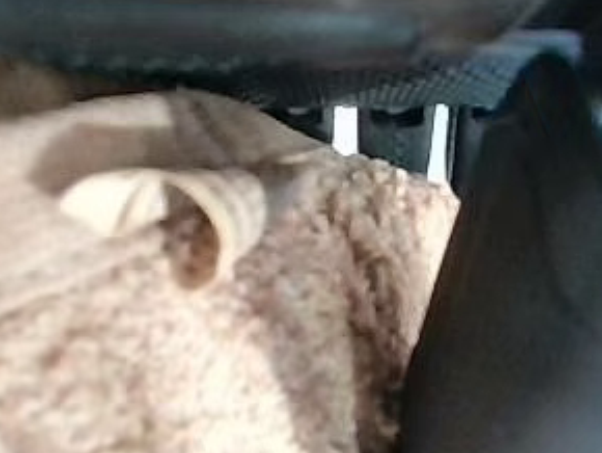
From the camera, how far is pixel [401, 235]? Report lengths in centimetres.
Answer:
8.3 cm from the camera.
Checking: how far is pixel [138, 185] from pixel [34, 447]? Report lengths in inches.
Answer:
Approximately 1.3 in.
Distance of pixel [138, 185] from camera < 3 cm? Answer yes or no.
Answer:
No.
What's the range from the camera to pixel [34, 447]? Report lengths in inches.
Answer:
Roughly 3.0 in.
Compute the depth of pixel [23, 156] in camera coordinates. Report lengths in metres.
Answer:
Maybe 0.081 m.
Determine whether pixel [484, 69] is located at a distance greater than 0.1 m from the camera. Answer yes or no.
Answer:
No.
